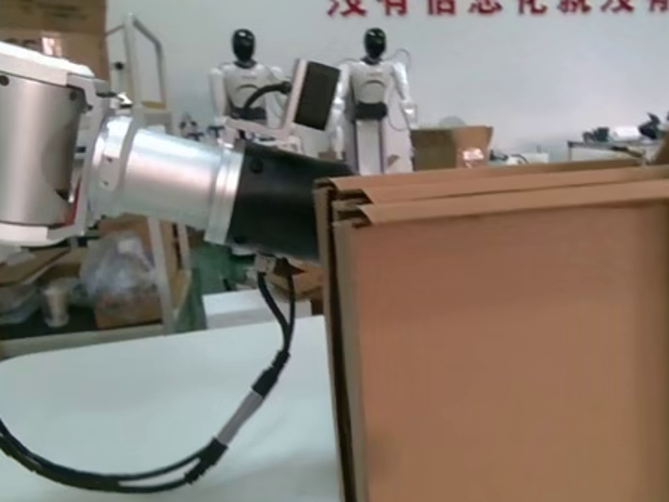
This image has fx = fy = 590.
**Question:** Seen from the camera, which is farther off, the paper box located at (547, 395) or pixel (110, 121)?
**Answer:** pixel (110, 121)

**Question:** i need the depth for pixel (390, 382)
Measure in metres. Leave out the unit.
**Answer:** 0.234

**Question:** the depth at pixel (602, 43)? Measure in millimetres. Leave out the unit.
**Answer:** 4467

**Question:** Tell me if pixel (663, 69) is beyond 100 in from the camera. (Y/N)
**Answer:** Y

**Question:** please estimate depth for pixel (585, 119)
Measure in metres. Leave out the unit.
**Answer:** 4.547

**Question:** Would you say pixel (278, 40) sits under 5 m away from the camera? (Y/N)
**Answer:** Y

